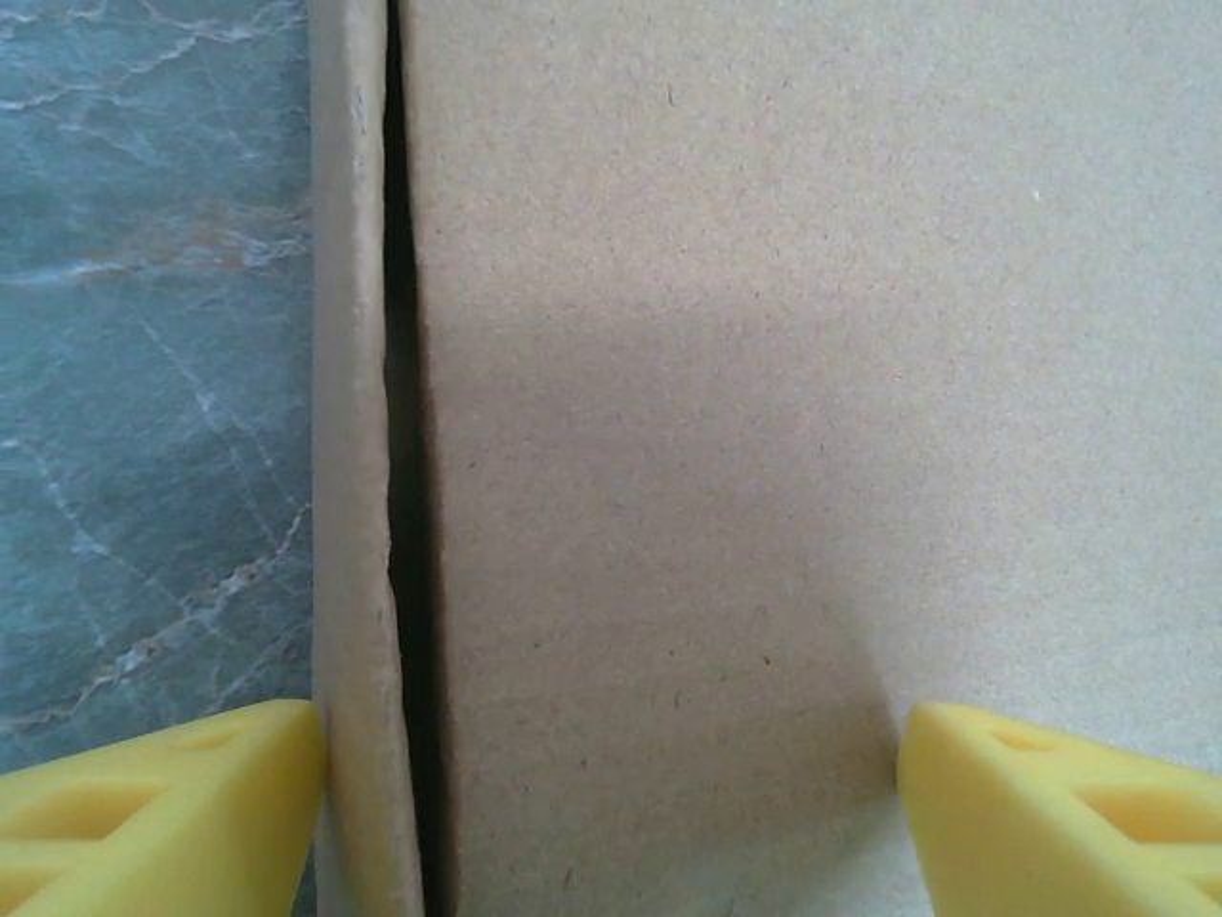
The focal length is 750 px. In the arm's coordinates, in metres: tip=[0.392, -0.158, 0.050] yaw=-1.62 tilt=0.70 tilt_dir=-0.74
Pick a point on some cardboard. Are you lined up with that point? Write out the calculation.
Cardboard: at (821, 300)
Spot straight below the gripper: (611, 738)
Gap right in the image ≈ 0.028 m
Gap up in the image ≈ 0.056 m
Image right, in the arm's axes = (cos(yaw), sin(yaw)) = (cos(-1.62), sin(-1.62)) = (-0.049, -0.999)
Image up, in the arm's axes = (-sin(yaw), cos(yaw)) = (0.999, -0.049)
Move = gap right × image right + gap up × image up = 0.028 × (-0.049, -0.999) + 0.056 × (0.999, -0.049) = (0.055, -0.031) m
Goal = tip + move = (0.392, -0.158) + (0.055, -0.031) = (0.447, -0.189) m
Length of the move = √(0.055² + (-0.031)²) = 0.063 m
Lined up (within 0.02 m)? 0.063 ≥ 0.02, so no
